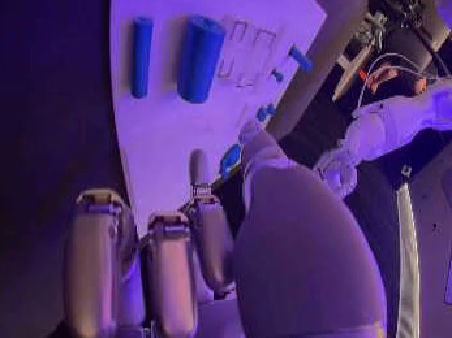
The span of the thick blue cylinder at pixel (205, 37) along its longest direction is six centimetres.
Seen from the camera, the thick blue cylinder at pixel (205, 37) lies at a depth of eleven centimetres.
